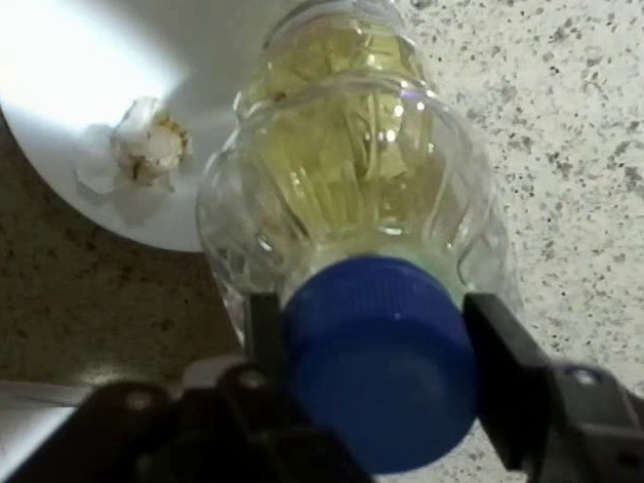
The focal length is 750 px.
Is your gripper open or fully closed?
It is partly open, with its fingers on either side of a bottle's cap.
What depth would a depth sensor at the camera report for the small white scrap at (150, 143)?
41.9cm
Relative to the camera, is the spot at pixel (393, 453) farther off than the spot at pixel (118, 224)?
No
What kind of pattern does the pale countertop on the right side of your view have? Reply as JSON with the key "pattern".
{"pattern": "speckled"}
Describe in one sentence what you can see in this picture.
A black gripper is around the blue cap of a clear, ridged plastic bottle holding yellowish liquid, above a speckled surface, with a white rounded object holding a crumpled whitish scrap nearby.
